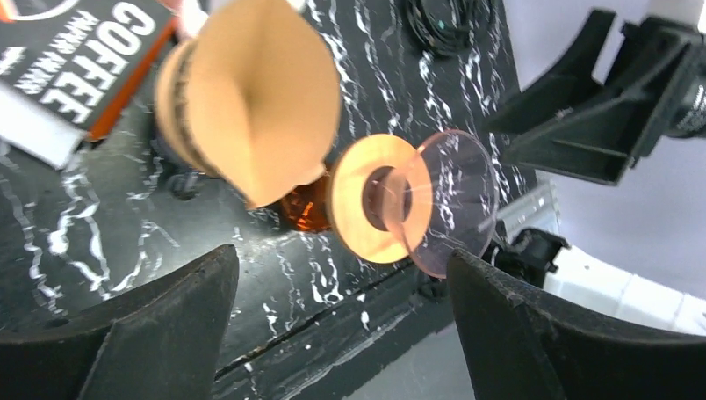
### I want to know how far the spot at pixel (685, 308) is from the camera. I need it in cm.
42.6

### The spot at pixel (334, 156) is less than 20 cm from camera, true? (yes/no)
no

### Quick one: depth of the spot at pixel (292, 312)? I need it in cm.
45.5

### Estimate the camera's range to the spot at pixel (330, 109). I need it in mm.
239

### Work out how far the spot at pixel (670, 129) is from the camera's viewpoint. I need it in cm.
27.1

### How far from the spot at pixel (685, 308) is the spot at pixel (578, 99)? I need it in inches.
11.9

